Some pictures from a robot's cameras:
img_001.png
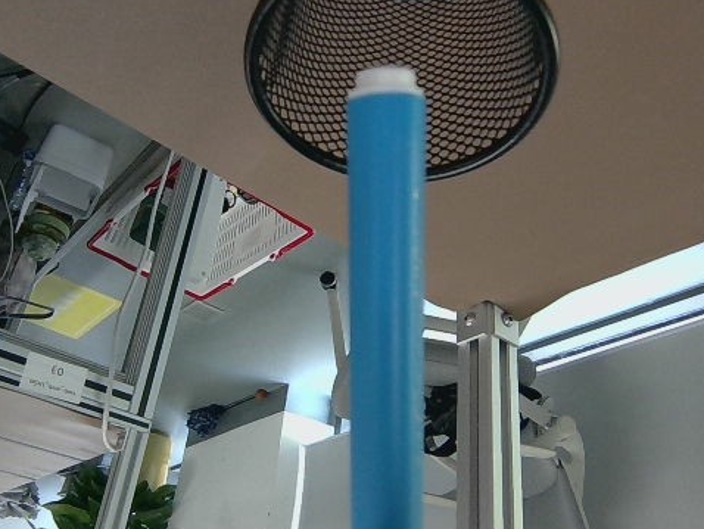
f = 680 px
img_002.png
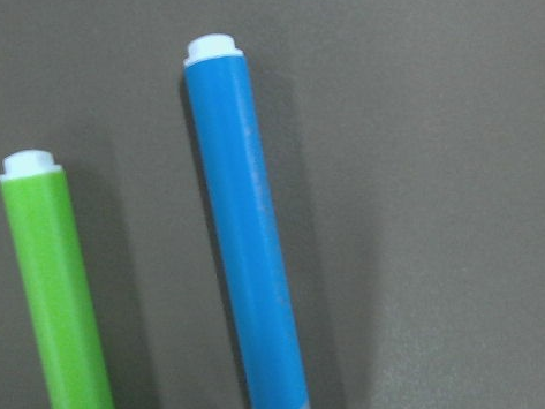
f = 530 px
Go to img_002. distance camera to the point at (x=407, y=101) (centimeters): 15
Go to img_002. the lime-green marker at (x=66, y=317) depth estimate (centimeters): 13
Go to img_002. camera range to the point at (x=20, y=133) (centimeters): 14
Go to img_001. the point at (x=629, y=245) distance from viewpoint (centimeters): 42
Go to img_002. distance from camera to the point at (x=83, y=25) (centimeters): 14
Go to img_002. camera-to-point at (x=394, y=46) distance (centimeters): 15
